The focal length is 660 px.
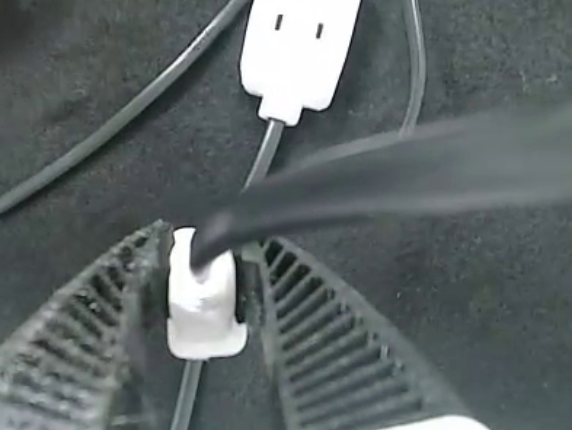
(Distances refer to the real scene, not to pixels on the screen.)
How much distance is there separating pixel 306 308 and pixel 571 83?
13.5 centimetres

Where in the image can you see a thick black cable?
(476, 145)

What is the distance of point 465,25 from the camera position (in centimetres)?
20.4

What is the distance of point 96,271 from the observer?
0.114 meters

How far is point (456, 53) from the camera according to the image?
0.202 meters

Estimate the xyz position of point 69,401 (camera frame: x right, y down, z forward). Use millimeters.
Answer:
(-29, 24, 88)

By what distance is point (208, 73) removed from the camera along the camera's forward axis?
20.1cm

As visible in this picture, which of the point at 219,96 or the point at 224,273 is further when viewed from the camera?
the point at 219,96

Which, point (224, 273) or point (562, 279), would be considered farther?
point (562, 279)

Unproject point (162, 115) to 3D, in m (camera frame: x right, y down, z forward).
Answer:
(-0.038, -0.030, 0.199)

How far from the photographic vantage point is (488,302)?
0.189 meters

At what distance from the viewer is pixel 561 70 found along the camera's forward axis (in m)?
0.201

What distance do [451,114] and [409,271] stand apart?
1.92 inches

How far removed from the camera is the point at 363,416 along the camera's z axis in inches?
3.47

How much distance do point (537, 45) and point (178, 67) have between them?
110mm

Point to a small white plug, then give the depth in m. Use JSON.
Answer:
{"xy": [200, 305], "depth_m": 0.121}

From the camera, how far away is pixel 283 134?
19.8 cm

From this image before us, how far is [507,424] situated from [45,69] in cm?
16.8
